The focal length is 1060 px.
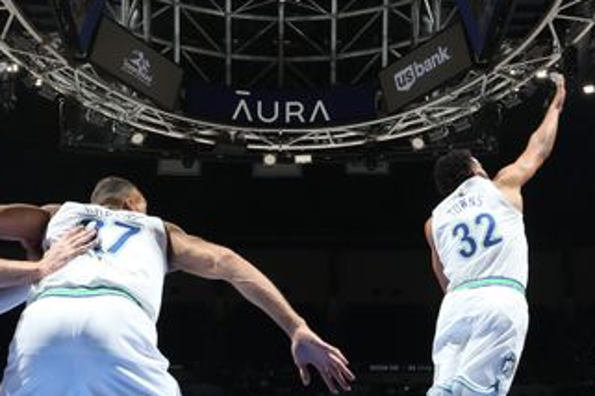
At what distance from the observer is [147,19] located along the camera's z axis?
20.9 metres

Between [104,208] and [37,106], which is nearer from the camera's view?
[104,208]

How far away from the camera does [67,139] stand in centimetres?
2066

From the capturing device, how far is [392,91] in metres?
19.2

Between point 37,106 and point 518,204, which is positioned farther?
point 37,106

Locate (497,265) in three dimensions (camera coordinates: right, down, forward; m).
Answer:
(1.08, 0.37, 5.76)

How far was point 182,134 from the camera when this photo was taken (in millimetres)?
20338

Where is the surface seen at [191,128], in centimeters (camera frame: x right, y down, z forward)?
(-205, -134, 2056)

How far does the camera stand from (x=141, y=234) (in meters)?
4.35

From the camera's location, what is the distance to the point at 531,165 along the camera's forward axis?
592cm

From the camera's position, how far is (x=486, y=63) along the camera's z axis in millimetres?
17239

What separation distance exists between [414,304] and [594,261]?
6895 mm

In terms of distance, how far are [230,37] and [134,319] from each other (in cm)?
1912

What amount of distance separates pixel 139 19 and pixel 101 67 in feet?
18.9

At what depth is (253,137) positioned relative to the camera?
67.8 ft

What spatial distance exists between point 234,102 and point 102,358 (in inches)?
625

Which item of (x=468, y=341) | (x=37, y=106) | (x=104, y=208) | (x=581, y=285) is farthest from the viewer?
(x=581, y=285)

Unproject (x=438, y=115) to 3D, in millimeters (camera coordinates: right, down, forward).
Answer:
(2643, -1545, 20072)

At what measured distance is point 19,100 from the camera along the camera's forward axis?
29.7m

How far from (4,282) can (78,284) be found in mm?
292

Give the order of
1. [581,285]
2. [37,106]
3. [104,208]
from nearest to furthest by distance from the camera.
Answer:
1. [104,208]
2. [37,106]
3. [581,285]

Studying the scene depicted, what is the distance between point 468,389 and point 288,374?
33781 mm
